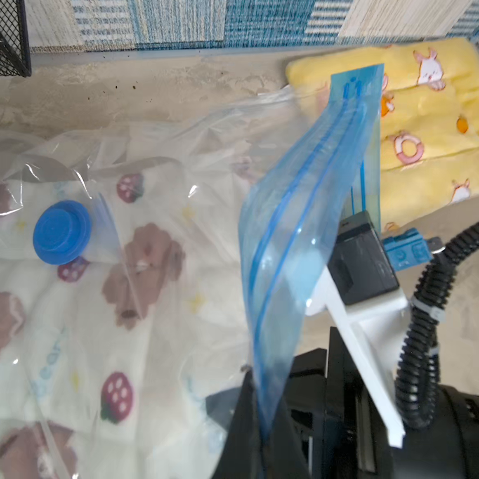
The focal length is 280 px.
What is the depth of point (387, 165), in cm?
36.3
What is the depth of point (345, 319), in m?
0.107
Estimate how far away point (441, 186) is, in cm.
36.7
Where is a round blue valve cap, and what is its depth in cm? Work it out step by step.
Pixel: (61, 234)
Opposite edges: (37, 221), (87, 243)
Span in the image = sqrt((87 - 37)^2 + (243 - 221)^2) = 55 px
Real span: about 4.3 cm
Depth = focal length * real span / span in the image = 280 * 4.3 / 55 = 21.9 cm
